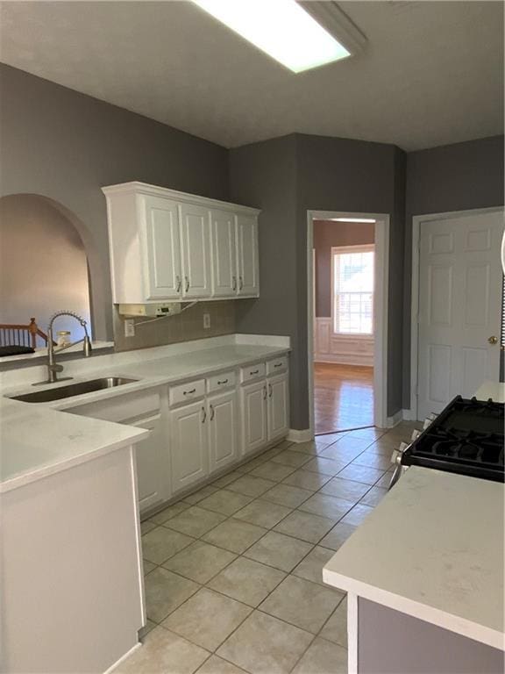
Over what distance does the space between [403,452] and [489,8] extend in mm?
2191

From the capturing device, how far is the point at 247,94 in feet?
10.5

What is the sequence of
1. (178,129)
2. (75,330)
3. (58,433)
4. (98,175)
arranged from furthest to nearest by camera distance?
(75,330)
(178,129)
(98,175)
(58,433)

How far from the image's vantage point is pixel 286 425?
14.3 ft

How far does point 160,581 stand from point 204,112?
3174 millimetres

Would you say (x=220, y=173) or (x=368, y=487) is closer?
(x=368, y=487)

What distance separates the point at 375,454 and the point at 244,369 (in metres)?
1.42

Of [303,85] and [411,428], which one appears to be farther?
[411,428]

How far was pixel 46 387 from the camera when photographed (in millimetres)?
2773

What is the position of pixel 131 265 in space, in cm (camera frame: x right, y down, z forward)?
(-86, -50, 328)

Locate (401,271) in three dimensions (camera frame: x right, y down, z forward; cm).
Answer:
(154, -68, 483)

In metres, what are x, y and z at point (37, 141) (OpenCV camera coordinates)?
(-1.33, -1.21, 2.89)

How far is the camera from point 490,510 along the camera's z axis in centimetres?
116

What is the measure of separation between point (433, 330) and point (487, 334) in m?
0.53

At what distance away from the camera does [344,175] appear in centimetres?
431

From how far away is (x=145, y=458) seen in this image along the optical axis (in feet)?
9.54

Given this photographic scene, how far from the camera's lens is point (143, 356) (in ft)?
11.9

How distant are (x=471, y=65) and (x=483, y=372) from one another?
2.76 m

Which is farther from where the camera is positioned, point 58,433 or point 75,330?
point 75,330

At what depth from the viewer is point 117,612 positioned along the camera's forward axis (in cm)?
184

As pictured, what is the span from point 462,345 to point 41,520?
165 inches

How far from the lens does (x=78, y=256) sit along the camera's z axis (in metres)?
6.54

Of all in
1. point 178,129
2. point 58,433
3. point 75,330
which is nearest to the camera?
point 58,433
